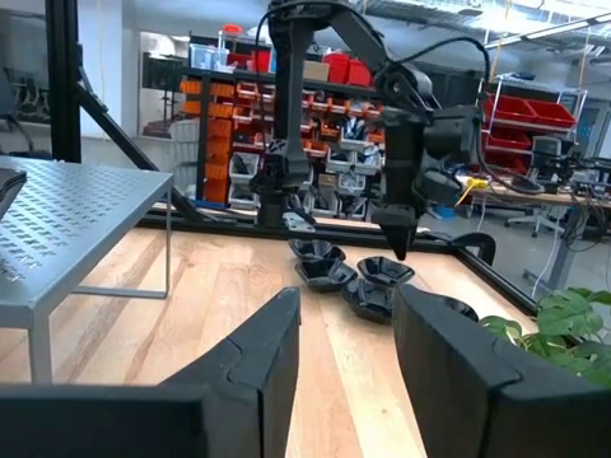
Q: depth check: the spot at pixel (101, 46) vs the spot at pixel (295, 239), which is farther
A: spot at pixel (101, 46)
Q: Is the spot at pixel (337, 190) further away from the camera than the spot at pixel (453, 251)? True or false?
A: true
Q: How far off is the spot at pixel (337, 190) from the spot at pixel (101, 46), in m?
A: 3.43
